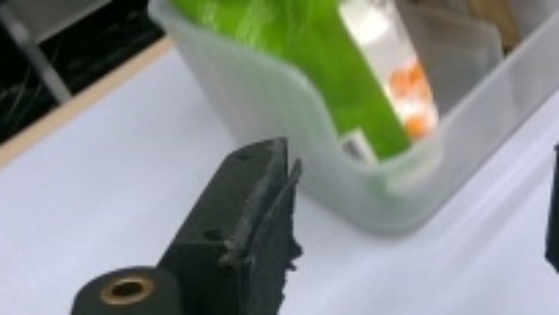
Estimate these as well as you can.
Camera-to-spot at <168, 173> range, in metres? Approx. 0.337 meters
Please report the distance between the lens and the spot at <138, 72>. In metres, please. Approx. 0.429 meters
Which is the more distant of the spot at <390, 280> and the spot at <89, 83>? The spot at <89, 83>
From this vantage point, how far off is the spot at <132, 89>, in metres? Approx. 0.415 meters
